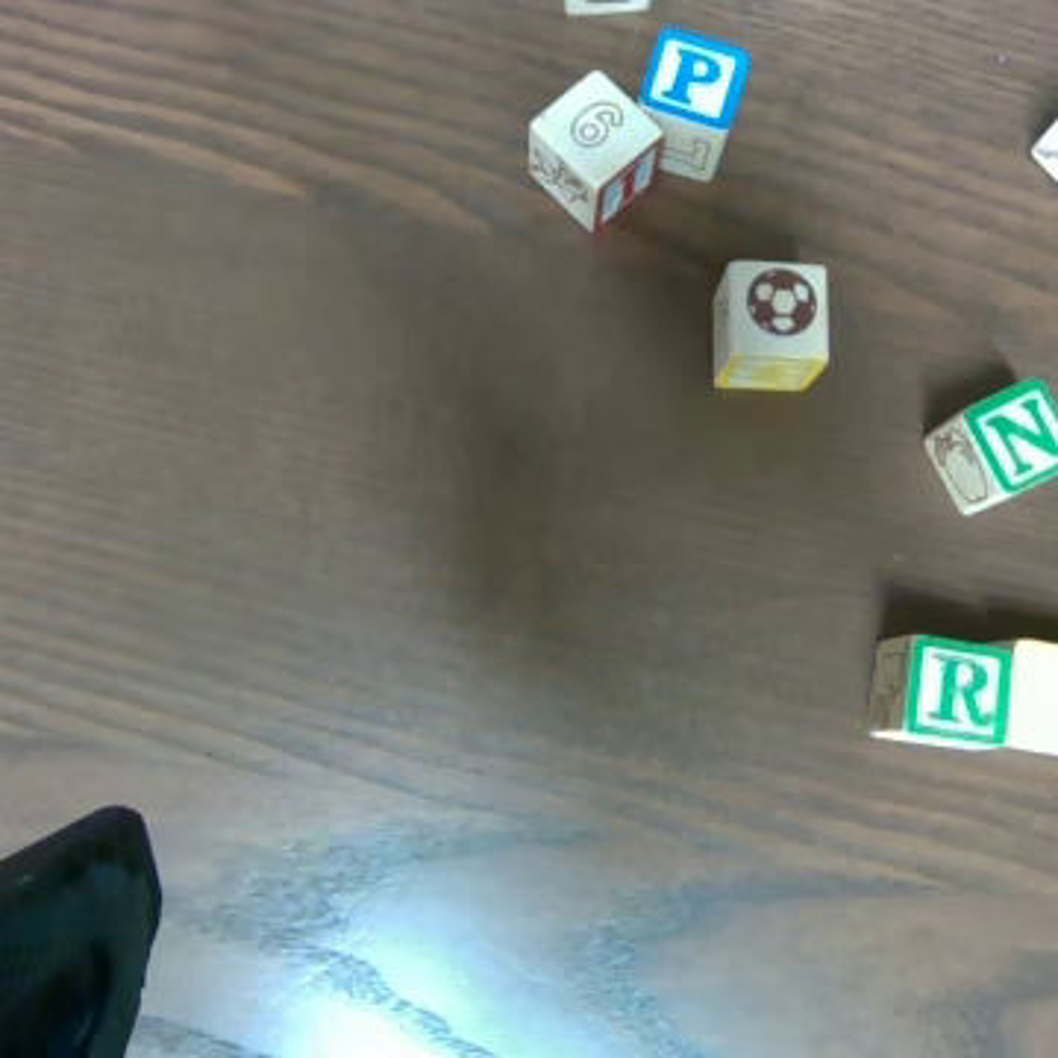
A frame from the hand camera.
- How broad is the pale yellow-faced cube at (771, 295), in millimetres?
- 33 mm
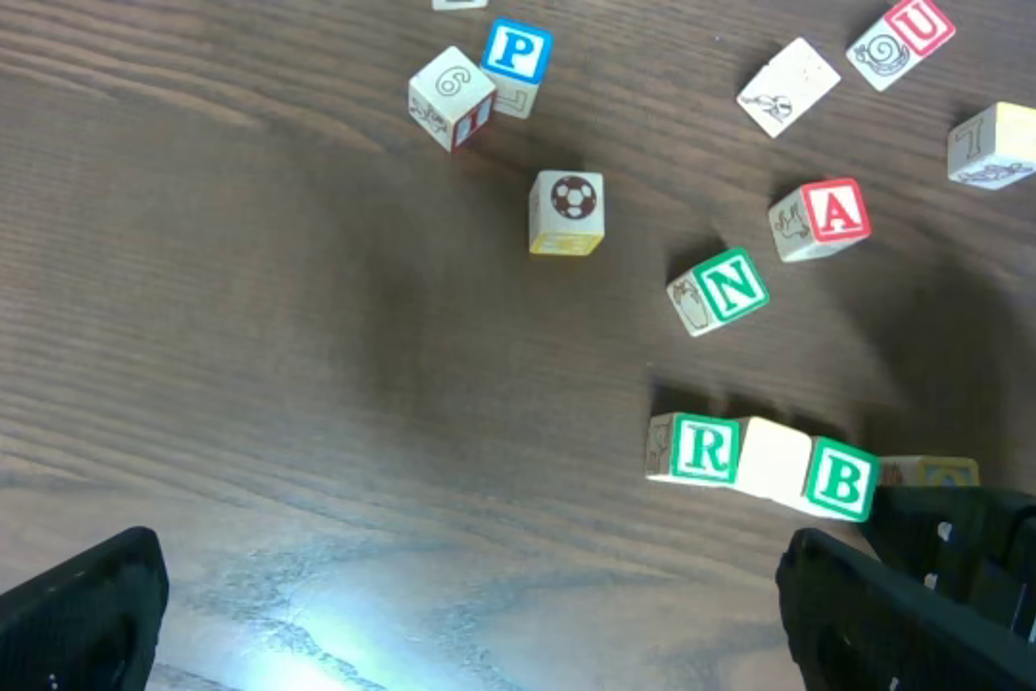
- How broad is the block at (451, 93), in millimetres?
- 36 mm
